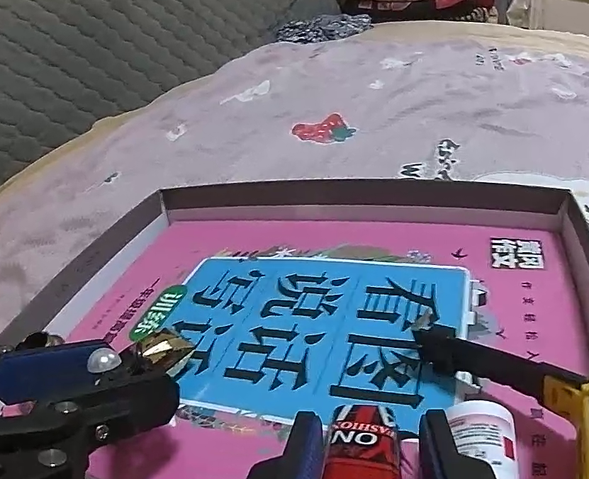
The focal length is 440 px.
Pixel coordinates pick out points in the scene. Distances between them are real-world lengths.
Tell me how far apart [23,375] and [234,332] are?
109 millimetres

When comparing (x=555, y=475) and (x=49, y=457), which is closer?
(x=49, y=457)

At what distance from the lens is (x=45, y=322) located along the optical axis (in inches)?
9.41

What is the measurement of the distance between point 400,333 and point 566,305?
0.086 metres

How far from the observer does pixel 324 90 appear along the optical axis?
1.974ft

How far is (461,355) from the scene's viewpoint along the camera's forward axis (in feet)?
0.497

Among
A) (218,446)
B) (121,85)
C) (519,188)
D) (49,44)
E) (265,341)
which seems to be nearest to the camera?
(218,446)

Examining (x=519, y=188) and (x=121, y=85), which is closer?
(x=519, y=188)

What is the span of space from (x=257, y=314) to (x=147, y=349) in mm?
62

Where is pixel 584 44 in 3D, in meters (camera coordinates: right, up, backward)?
(0.822, 0.639, -1.009)

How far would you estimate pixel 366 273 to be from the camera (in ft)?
0.779

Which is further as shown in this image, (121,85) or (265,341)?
(121,85)

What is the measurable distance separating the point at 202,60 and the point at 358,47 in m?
0.412

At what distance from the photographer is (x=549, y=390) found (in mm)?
121

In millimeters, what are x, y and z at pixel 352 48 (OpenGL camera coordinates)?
(106, 411, -862)

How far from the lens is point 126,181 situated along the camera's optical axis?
450mm

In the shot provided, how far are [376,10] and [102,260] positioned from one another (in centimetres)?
174.1

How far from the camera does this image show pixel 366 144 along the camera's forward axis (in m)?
0.423

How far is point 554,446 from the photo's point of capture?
121 mm

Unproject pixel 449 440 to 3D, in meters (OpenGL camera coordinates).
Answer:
(0.036, -0.048, -0.092)

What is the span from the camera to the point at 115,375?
0.142m

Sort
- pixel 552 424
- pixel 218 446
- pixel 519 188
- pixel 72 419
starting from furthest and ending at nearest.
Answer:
pixel 519 188, pixel 218 446, pixel 552 424, pixel 72 419

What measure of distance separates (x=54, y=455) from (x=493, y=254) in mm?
231
